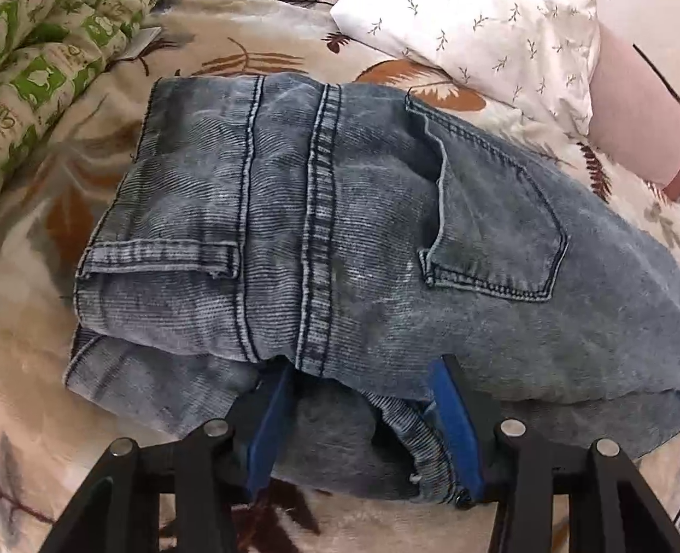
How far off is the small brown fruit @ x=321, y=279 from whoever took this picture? I can't find the small brown fruit in this picture.
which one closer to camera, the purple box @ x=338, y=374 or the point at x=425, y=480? This photo doesn't show any purple box.
